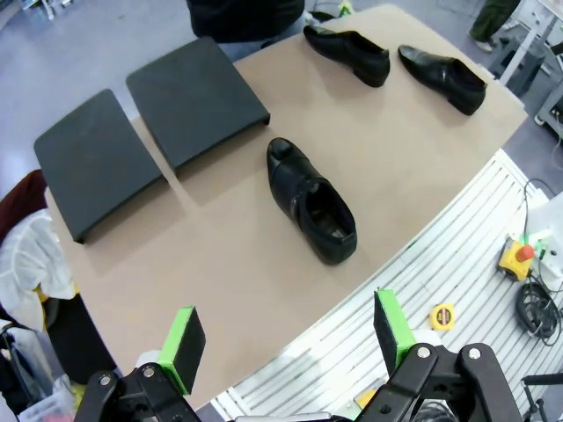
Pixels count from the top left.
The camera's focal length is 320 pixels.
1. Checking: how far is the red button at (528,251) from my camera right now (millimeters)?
600 millimeters
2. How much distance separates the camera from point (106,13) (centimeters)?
231.7 centimeters
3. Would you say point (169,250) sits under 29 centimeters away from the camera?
No
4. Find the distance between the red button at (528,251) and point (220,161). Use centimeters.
73.8 centimeters
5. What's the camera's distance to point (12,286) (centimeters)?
79.9 centimeters
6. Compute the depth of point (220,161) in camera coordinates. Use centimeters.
63.5 centimeters
